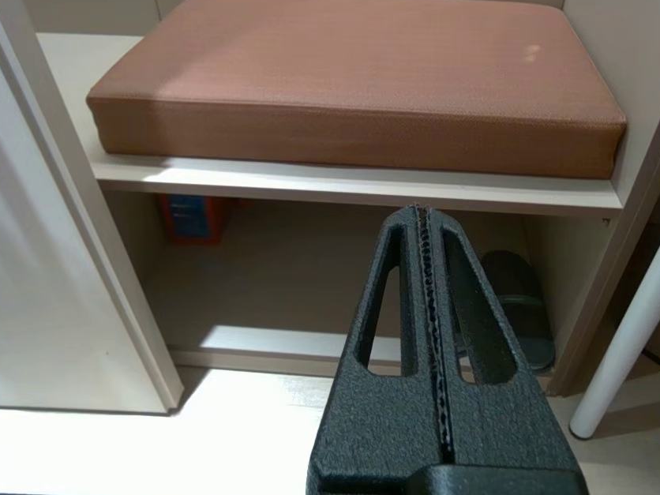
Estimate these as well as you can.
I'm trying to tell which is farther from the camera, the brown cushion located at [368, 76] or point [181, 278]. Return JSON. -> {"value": "point [181, 278]"}
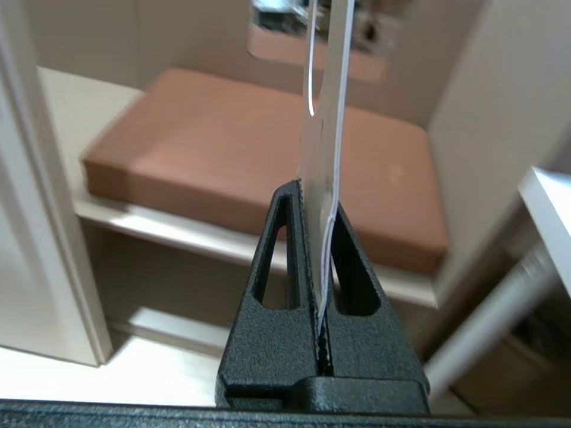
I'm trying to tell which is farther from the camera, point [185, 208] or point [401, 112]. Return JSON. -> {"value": "point [401, 112]"}
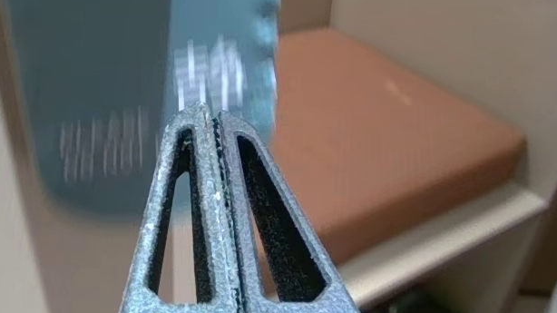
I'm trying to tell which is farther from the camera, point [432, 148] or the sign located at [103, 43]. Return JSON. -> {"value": "point [432, 148]"}
